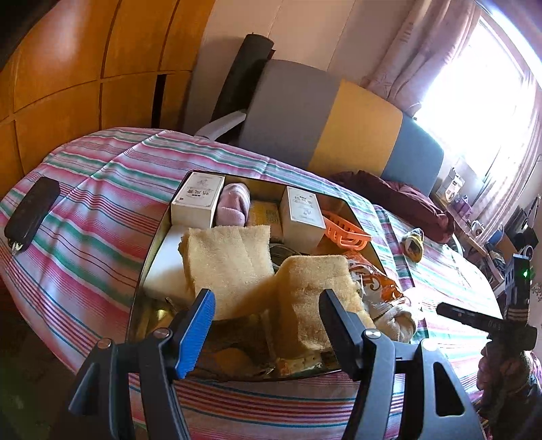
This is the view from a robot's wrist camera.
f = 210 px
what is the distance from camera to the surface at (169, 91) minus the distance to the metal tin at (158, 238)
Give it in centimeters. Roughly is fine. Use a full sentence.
How much farther the surface at (169, 91) is than the metal tin at (158, 238) from the camera: 64cm.
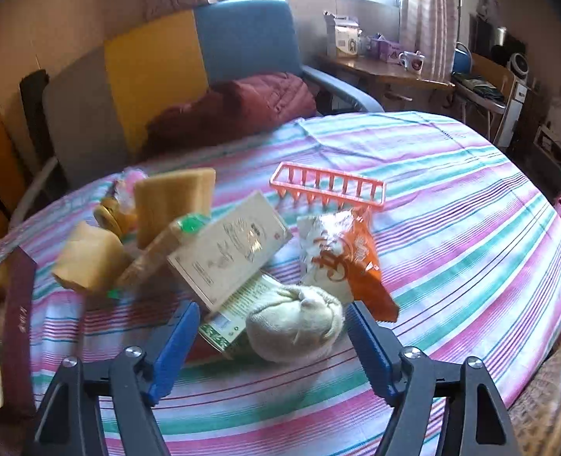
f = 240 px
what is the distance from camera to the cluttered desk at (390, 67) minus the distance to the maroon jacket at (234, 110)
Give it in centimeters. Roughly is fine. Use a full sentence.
How much farther the cluttered desk at (390, 67) is than the maroon jacket at (234, 110) from the camera: 57cm.
